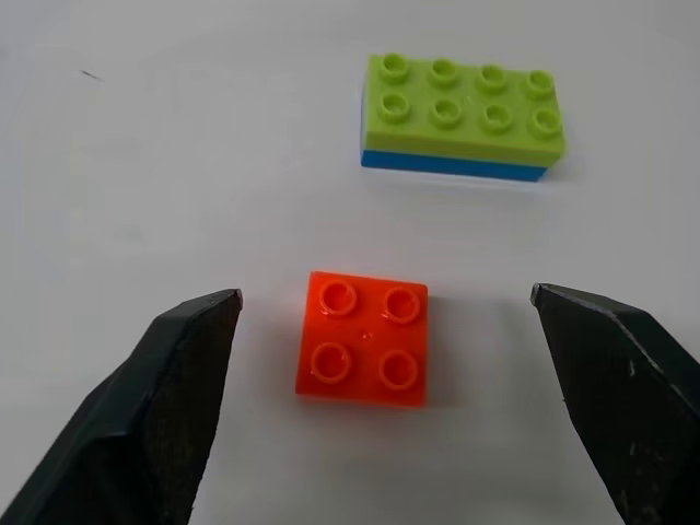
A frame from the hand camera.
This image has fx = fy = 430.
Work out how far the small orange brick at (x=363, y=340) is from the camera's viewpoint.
9.7 cm.
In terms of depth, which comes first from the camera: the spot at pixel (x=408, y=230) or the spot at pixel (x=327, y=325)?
The spot at pixel (x=327, y=325).
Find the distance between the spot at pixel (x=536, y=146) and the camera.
12.3 cm.
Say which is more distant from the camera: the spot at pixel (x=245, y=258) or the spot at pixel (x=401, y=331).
The spot at pixel (x=245, y=258).
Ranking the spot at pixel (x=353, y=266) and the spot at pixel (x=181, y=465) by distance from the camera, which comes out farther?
The spot at pixel (x=353, y=266).
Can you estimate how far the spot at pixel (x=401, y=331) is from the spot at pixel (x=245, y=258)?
5.0 cm.
